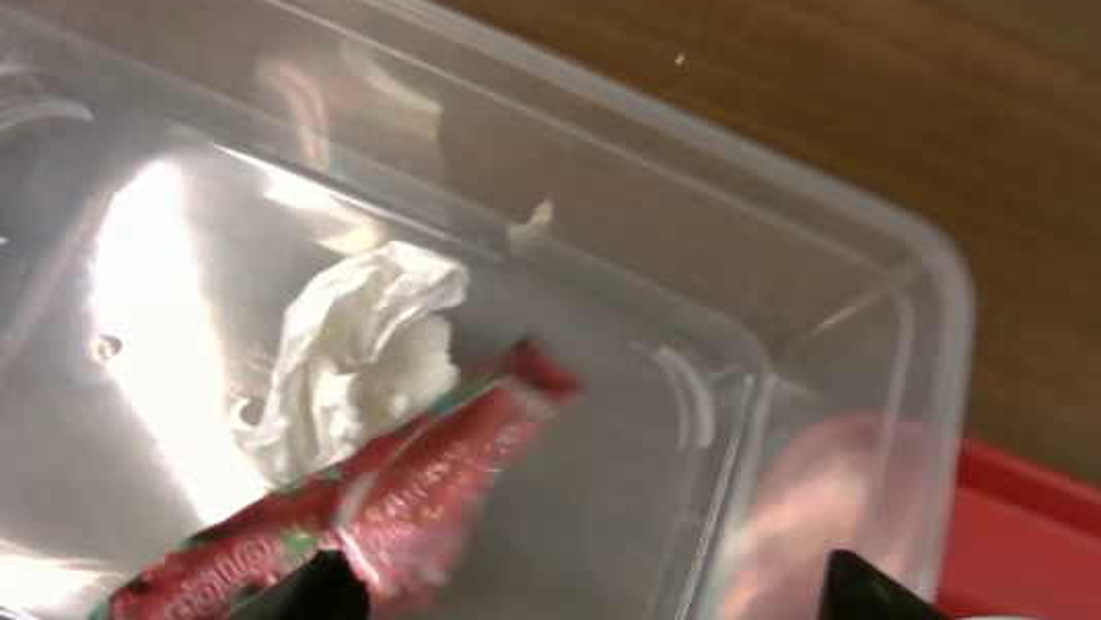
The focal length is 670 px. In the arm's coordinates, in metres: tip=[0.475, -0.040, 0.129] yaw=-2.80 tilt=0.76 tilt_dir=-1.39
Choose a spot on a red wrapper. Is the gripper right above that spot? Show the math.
Red wrapper: pixel (389, 503)
Where the gripper would land: (528, 565)
Gap right in the picture ≈ -0.043 m
Gap up in the picture ≈ 0.017 m
Picture right, in the arm's axes = (cos(yaw), sin(yaw)) = (cos(-2.80), sin(-2.80)) = (-0.942, -0.335)
Picture up, in the arm's axes = (-sin(yaw), cos(yaw)) = (0.335, -0.942)
Move = gap right * picture right + gap up * picture up = -0.043 * (-0.942, -0.335) + 0.017 * (0.335, -0.942) = (0.046, -0.002) m
Goal = tip + move = (0.475, -0.040) + (0.046, -0.002) = (0.521, -0.042) m
Length of the move = sqrt(0.046^2 + (-0.002)^2) = 0.046 m
Lined up (within 0.02 m)? 0.046 >= 0.02, so no
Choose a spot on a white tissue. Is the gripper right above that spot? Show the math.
White tissue: pixel (367, 369)
Where the gripper would land: (528, 565)
Gap right in the picture ≈ -0.051 m
Gap up in the picture ≈ 0.054 m
Picture right, in the arm's axes = (cos(yaw), sin(yaw)) = (cos(-2.80), sin(-2.80)) = (-0.942, -0.335)
Picture up, in the arm's axes = (-sin(yaw), cos(yaw)) = (0.335, -0.942)
Move = gap right * picture right + gap up * picture up = -0.051 * (-0.942, -0.335) + 0.054 * (0.335, -0.942) = (0.066, -0.034) m
Goal = tip + move = (0.475, -0.040) + (0.066, -0.034) = (0.541, -0.074) m
Length of the move = sqrt(0.066^2 + (-0.034)^2) = 0.074 m
Lined up (within 0.02 m)? 0.074 >= 0.02, so no
